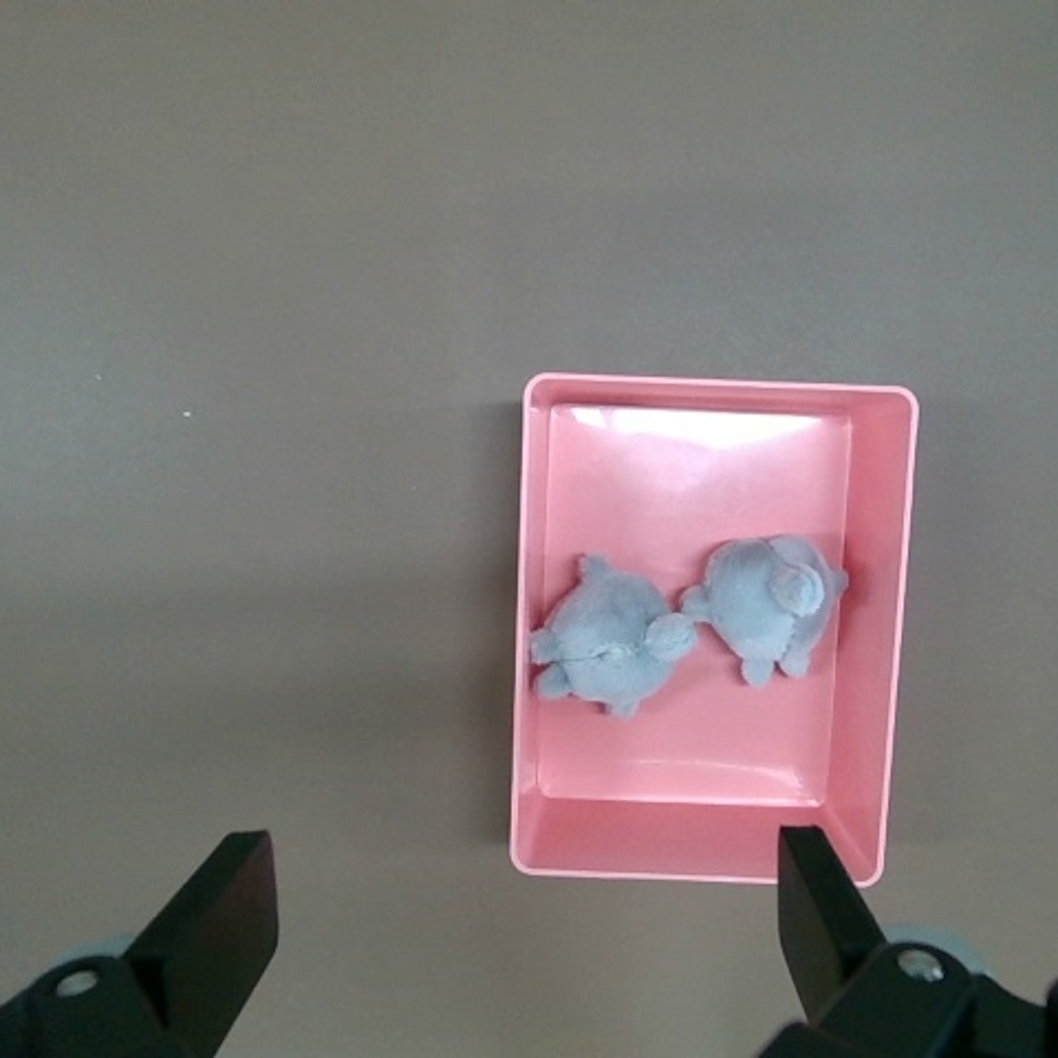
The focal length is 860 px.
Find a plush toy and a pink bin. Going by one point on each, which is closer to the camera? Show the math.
Plush toy: pixel (613, 640), depth ≈ 56.3 cm
Pink bin: pixel (649, 472), depth ≈ 62.3 cm
Compare the depths: 56.3 < 62.3
Closer to the camera: plush toy
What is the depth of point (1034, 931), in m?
0.652
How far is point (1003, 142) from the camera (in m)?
0.590
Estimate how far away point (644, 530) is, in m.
0.628
